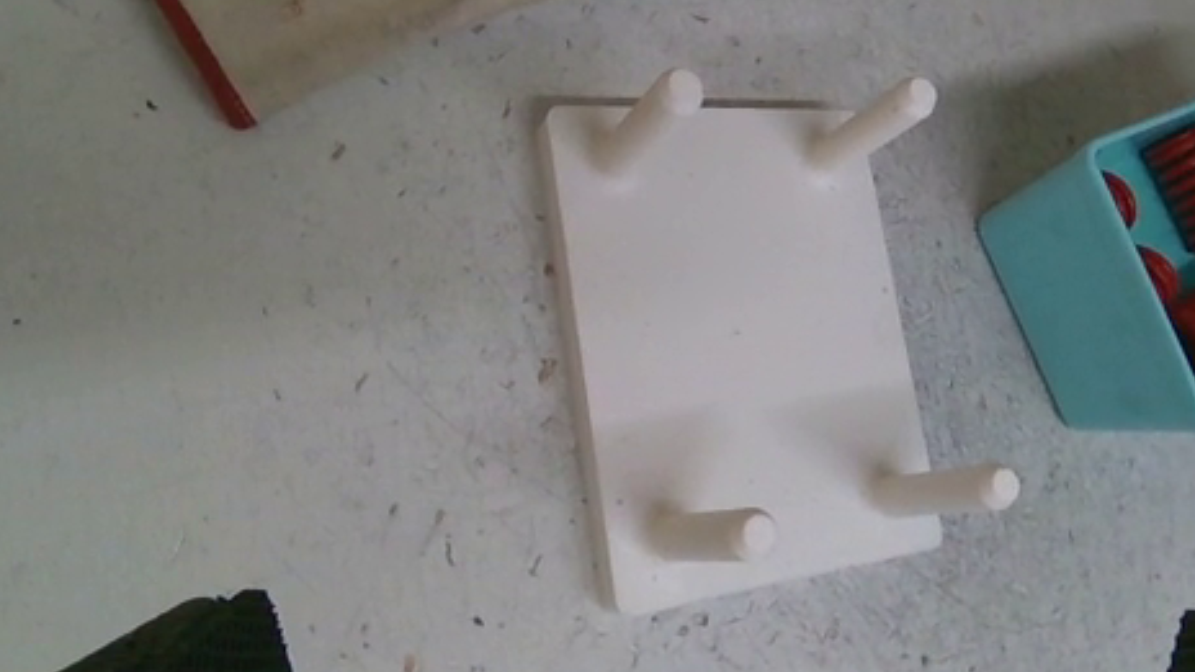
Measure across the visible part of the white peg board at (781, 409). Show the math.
True size ≈ 16.0 cm
Edges: (718, 105), (817, 576)
Apparent size = √((817 − 718)² + (576 − 105)²) = 481 px
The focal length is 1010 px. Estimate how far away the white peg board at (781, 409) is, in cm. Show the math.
Distance = focal length × true size / apparent size = 1010 × 16.0 / 481 = 33.6 cm
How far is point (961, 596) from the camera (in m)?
0.36
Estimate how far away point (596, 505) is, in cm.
30.1
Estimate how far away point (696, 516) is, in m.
0.28
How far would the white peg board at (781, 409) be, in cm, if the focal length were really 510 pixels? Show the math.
Distance = focal length × true size / apparent size = 510 × 16.0 / 481 = 17.0 cm
